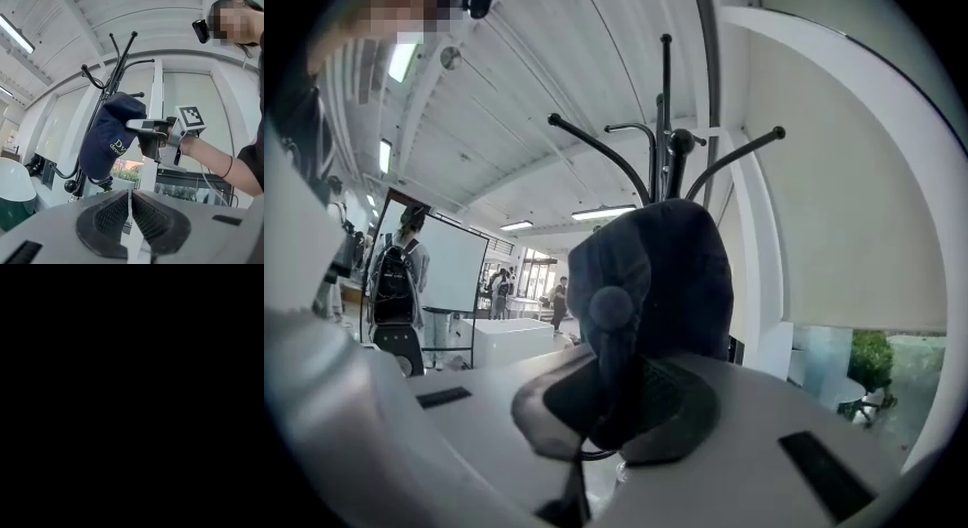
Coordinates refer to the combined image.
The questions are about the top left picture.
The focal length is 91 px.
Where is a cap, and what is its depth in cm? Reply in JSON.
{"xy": [111, 139], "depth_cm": 22.0}
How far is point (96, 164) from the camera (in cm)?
22.3
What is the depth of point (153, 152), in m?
0.256
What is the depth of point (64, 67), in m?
1.479
